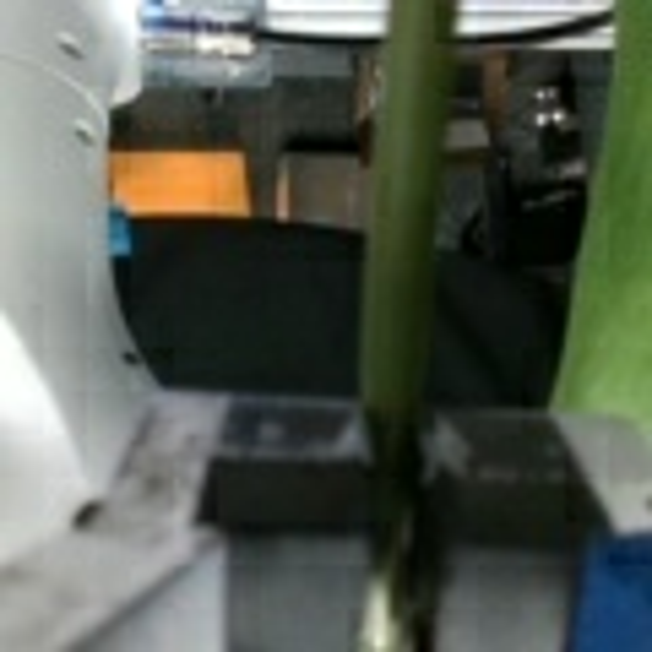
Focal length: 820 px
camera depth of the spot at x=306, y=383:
102.6 cm
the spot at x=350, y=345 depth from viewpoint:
103.6 cm
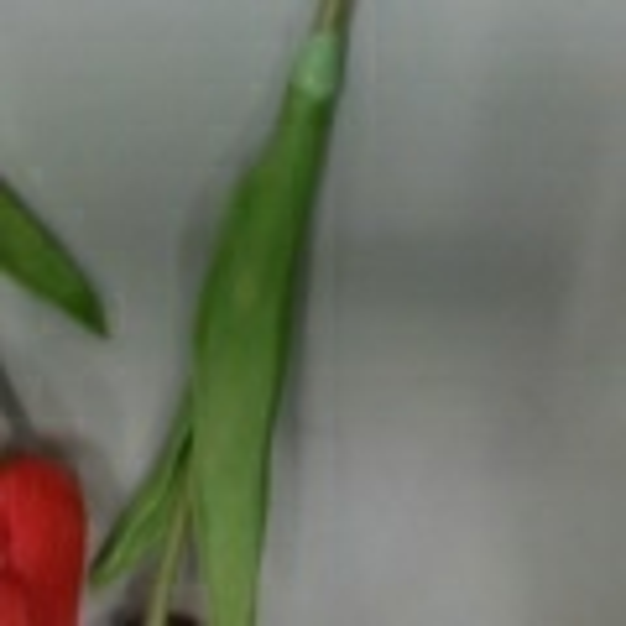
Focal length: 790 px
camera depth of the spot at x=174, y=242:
16.0 cm
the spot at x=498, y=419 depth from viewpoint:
17.6 cm
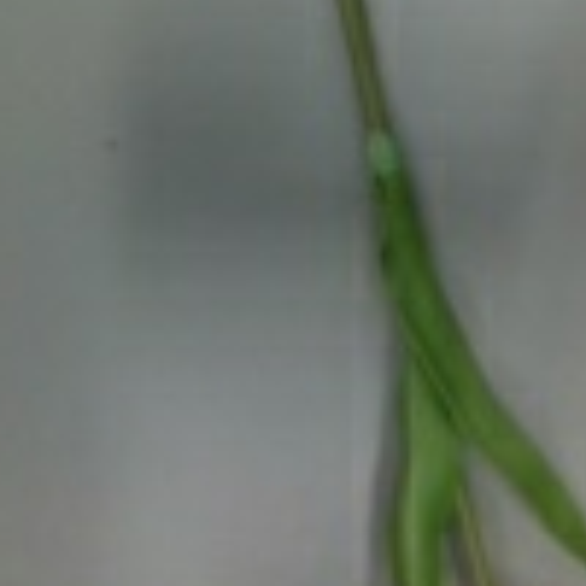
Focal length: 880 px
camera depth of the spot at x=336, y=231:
19.8 cm
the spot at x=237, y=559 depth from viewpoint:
23.0 cm
